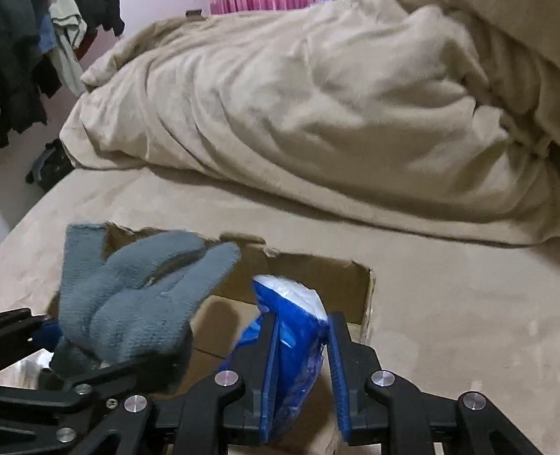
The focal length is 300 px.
Next: the point at (177, 376) or the point at (126, 368), which is closer to the camera? Tell me briefly.
the point at (126, 368)
Which one is closer up, the point at (369, 113) or the point at (310, 103)? Tell me briefly.
The point at (369, 113) is the nearer one.
So how far away from us is the point at (282, 9) in this picture? Tell me briefly.
Somewhere near 81.9 inches.
I wonder if the point at (360, 438) is further away from the camera than the point at (301, 108). Reply YES or NO.
NO.
Measure how far the point at (282, 9) and the point at (126, 368) are from each other. Tell me briefly.
About 108.4 inches apart.
What is the distance between the point at (360, 438) and the point at (177, 376), measured point to point? Tell me briefly.
That's roughly 4.1 inches.
